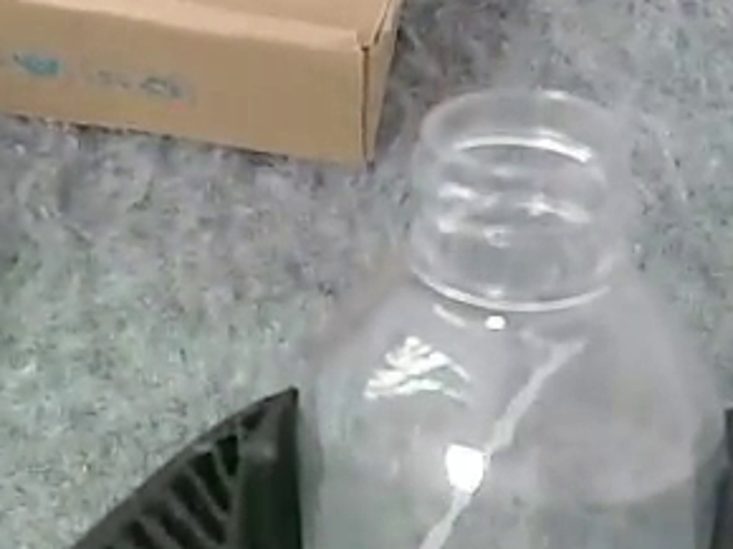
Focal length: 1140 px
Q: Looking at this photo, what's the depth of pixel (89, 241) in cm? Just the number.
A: 24.2
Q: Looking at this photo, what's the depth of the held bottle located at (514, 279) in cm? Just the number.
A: 12.4
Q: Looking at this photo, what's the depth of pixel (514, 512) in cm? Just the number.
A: 12.0
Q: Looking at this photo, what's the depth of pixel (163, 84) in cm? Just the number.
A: 21.9
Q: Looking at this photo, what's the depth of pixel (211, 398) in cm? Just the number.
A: 23.1
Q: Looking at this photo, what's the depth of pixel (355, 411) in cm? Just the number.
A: 12.5
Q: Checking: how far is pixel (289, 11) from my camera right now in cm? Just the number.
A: 25.4
